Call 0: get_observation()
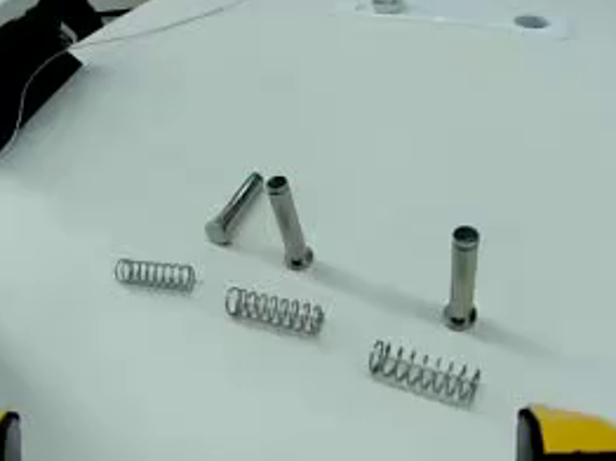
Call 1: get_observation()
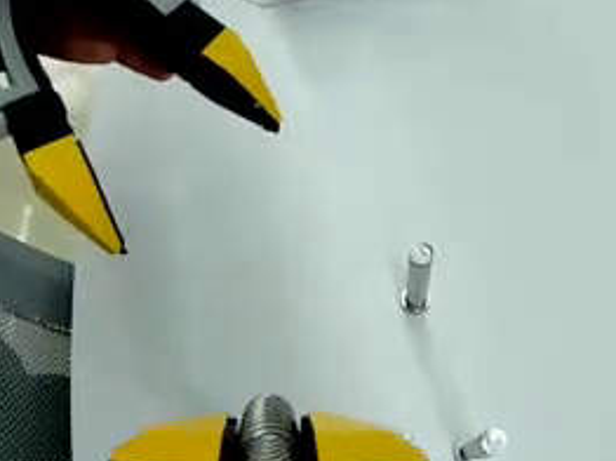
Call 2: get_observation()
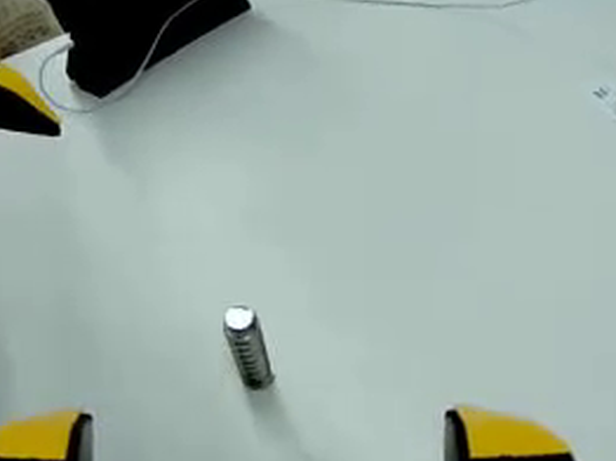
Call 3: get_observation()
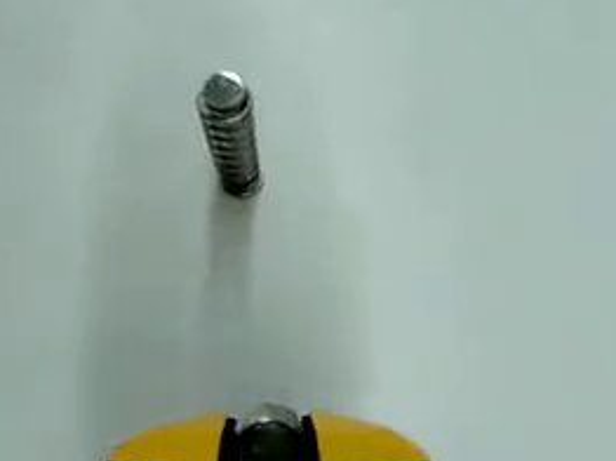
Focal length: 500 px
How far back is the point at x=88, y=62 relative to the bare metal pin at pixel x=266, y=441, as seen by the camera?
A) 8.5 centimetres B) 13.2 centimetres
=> A) 8.5 centimetres
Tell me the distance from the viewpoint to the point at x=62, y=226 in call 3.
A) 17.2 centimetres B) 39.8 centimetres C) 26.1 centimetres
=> A) 17.2 centimetres
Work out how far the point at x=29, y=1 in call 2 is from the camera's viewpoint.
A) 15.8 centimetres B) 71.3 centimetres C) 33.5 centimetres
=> B) 71.3 centimetres
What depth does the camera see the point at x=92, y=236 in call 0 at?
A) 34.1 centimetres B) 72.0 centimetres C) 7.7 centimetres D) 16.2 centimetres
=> A) 34.1 centimetres
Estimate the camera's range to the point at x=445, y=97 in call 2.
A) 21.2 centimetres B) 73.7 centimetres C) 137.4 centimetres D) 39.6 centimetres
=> D) 39.6 centimetres
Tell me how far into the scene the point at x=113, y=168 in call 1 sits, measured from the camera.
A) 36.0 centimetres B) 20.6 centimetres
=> A) 36.0 centimetres
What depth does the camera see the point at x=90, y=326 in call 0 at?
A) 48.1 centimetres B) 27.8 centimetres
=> B) 27.8 centimetres
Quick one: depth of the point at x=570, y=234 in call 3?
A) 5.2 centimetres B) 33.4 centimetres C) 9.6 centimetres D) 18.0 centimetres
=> D) 18.0 centimetres
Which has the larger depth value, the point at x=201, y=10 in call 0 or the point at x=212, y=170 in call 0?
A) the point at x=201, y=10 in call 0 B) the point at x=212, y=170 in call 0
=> A) the point at x=201, y=10 in call 0
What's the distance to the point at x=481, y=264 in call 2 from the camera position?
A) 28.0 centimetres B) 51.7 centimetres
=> A) 28.0 centimetres
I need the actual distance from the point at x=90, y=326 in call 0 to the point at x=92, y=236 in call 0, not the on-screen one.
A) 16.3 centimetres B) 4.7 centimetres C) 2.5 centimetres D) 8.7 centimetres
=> D) 8.7 centimetres
